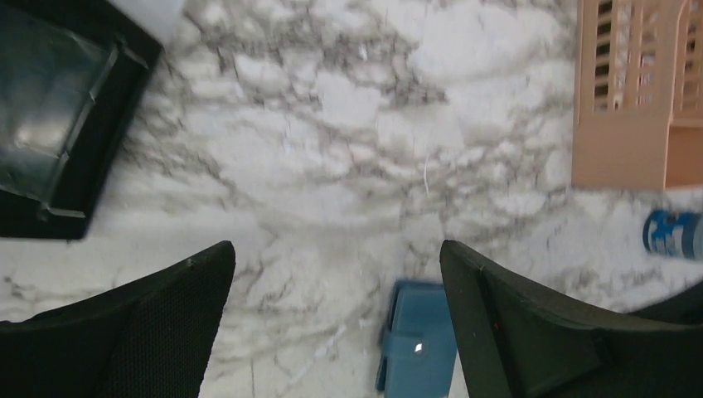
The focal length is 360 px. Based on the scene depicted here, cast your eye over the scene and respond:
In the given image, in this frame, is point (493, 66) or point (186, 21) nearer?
point (186, 21)

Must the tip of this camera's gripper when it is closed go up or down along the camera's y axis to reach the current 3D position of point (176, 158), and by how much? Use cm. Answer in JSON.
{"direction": "up", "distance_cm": 4.8}

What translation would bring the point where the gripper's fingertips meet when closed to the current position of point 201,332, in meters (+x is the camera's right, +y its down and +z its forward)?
(-0.042, 0.023, -0.034)

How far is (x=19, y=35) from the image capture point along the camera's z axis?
198mm

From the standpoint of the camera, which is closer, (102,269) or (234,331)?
(102,269)

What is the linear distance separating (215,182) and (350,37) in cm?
15.2

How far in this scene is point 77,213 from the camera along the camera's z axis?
0.188m

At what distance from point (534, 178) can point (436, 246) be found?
0.140 meters

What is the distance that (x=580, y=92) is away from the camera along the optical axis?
0.389m

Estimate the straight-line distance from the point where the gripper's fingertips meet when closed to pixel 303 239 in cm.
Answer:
13.5

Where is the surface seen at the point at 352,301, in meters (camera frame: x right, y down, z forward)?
(-0.002, 0.082, 0.303)

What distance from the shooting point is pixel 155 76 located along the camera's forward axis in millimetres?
229

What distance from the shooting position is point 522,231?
1.243 feet

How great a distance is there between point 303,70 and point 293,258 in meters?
0.143

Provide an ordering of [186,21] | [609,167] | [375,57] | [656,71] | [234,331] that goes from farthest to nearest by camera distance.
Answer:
1. [609,167]
2. [656,71]
3. [375,57]
4. [234,331]
5. [186,21]

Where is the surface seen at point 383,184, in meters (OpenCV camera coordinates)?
(0.024, -0.016, 0.304)

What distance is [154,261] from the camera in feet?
0.782

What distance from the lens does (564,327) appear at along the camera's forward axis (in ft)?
0.210

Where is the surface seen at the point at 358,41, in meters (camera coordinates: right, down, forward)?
(0.003, -0.128, 0.284)

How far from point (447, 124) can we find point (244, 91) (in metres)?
0.178

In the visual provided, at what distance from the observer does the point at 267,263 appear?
27.0cm

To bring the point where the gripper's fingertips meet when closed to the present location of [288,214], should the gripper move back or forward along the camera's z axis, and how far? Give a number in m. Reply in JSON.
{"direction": "forward", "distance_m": 0.124}

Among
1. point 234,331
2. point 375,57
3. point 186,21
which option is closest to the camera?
point 186,21

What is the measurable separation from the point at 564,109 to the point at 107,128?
1.366ft

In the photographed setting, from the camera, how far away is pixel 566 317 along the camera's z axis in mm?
69

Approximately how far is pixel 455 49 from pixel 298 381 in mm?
316
